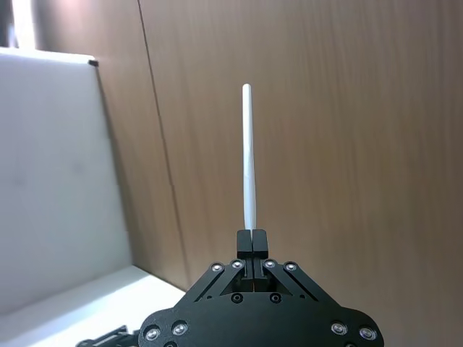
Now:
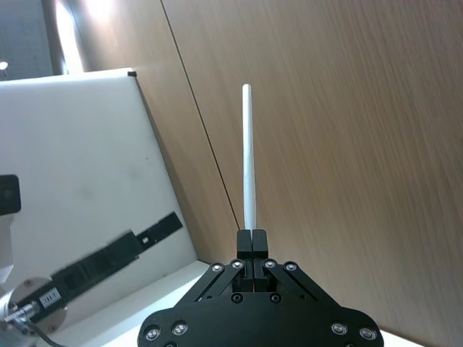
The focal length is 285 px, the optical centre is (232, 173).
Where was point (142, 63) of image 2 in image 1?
[106, 54]
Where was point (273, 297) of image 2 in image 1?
on the gripper
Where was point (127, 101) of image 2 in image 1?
[83, 90]
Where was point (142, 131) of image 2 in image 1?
[95, 125]
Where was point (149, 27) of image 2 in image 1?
[120, 20]
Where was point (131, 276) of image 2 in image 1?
[58, 276]
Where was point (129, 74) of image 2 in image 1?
[89, 62]
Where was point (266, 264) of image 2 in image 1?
on the gripper
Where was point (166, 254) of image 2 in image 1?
[101, 255]
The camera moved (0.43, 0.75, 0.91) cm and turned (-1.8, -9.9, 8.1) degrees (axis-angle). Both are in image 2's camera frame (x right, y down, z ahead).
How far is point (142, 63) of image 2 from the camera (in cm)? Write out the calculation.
Match in image 1: (106, 54)
Lens distortion: small
Without the rotation = (106, 54) rotated by (1.8, 9.9, -8.1) degrees = (145, 66)
Disparity in x = 145 - 142 = 3 px, too small to triangulate
Estimated depth: about 83.3 cm
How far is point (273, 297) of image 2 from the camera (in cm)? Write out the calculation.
Match in image 1: it moves with the camera, so can't triangulate
Estimated depth: about 11.6 cm
